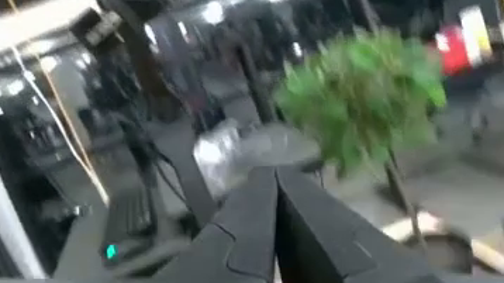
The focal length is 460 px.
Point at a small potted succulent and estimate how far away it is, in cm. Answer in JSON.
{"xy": [361, 96], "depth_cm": 54.9}
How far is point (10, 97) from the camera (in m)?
3.71
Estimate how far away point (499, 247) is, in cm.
230.6
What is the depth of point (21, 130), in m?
3.77
